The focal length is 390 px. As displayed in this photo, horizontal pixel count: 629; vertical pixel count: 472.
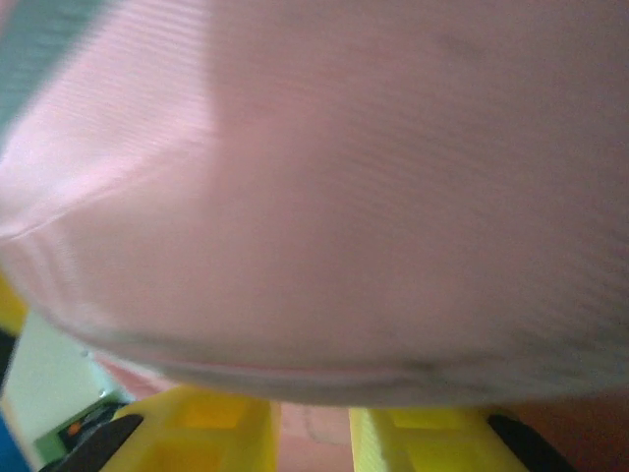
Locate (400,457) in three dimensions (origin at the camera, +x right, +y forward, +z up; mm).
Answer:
(13, 54, -32)

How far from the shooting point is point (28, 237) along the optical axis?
0.17 meters

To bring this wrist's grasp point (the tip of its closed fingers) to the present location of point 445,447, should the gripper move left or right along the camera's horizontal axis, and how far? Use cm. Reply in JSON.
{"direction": "right", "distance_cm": 1.9}

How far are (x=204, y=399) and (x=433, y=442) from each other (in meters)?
0.04

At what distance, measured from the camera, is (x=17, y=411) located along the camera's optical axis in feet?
1.92

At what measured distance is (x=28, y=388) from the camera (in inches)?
23.39

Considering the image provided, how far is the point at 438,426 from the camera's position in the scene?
0.06 meters

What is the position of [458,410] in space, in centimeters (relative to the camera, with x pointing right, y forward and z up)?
(2.6, 6.8, -3.1)

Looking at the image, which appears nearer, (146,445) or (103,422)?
(146,445)

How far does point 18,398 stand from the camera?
584 mm

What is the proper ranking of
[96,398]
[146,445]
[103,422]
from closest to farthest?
1. [146,445]
2. [103,422]
3. [96,398]

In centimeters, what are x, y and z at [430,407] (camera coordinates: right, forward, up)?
(2.2, 7.1, -3.2)

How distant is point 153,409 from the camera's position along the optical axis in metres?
0.07

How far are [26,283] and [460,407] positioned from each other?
0.18m

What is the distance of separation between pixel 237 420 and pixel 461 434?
3.8 cm

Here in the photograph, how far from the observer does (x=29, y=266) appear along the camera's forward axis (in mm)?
166

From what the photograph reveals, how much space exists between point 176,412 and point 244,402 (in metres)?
0.01

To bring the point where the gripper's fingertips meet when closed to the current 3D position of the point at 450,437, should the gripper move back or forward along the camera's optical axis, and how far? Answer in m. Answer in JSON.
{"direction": "back", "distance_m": 0.034}

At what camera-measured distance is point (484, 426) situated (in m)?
0.06

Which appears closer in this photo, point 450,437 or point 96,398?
point 450,437

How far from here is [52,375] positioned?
2.032 ft

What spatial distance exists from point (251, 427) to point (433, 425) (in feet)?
0.10

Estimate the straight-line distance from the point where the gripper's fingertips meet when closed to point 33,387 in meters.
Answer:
0.70

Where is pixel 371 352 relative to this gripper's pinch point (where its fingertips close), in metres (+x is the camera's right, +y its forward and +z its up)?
(0.013, -0.001, 0.006)

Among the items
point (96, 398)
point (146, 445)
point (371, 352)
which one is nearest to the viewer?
point (146, 445)

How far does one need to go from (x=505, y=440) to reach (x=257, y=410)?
4.0 centimetres
